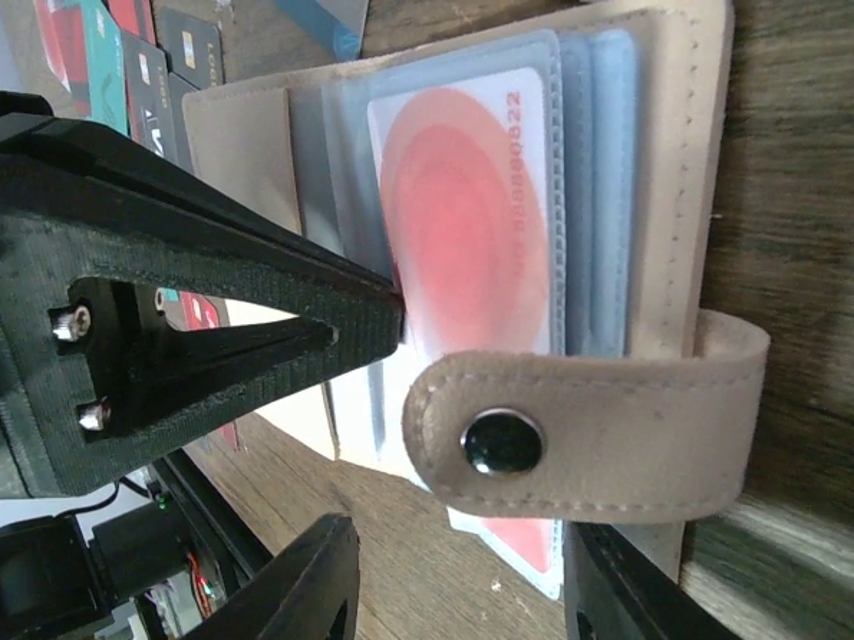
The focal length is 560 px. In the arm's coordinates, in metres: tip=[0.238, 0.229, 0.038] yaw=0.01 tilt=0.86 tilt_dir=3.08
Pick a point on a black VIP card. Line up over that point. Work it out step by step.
Black VIP card: at (191, 42)
Spot straight below the gripper: (520, 510)
Gap right in the picture: about -0.165 m
Gap up in the picture: about 0.092 m
Picture right, in the arm's axes = (cos(yaw), sin(yaw)) = (cos(0.01), sin(0.01)) = (1.000, 0.010)
Picture up, in the arm's axes = (-sin(yaw), cos(yaw)) = (-0.010, 1.000)
Move = gap right * picture right + gap up * picture up = -0.165 * (1.000, 0.010) + 0.092 * (-0.010, 1.000) = (-0.166, 0.090) m
Target = tip + move = (0.238, 0.229) + (-0.166, 0.090) = (0.072, 0.319) m
Distance to move = sqrt((-0.166)^2 + 0.090^2) = 0.189 m
Lined up to begin with (within 0.02 m)? 0.189 >= 0.02, so no
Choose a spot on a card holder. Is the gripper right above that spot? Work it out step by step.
Card holder: at (648, 431)
Spot straight below the gripper: (520, 510)
Gap right in the picture: about 0.028 m
Gap up in the picture: about 0.034 m
Picture right, in the arm's axes = (cos(yaw), sin(yaw)) = (cos(0.01), sin(0.01)) = (1.000, 0.010)
Picture up, in the arm's axes = (-sin(yaw), cos(yaw)) = (-0.010, 1.000)
Move = gap right * picture right + gap up * picture up = 0.028 * (1.000, 0.010) + 0.034 * (-0.010, 1.000) = (0.028, 0.034) m
Target = tip + move = (0.238, 0.229) + (0.028, 0.034) = (0.266, 0.263) m
Distance to move = sqrt(0.028^2 + 0.034^2) = 0.044 m
Lined up (within 0.02 m)? 0.044 >= 0.02, so no
